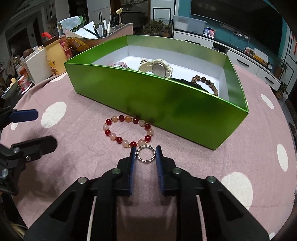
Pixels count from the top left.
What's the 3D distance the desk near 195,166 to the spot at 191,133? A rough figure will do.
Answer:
4 centimeters
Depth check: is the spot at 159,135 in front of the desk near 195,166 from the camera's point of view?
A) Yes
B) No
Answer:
B
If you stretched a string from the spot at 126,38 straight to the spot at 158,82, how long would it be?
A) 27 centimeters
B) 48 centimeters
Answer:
A
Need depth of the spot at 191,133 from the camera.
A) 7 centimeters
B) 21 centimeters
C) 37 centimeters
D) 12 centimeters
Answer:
D
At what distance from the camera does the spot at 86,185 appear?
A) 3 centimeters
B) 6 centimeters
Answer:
B
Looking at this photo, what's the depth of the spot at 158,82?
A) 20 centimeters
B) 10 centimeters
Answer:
B
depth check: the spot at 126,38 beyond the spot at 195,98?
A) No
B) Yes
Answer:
B
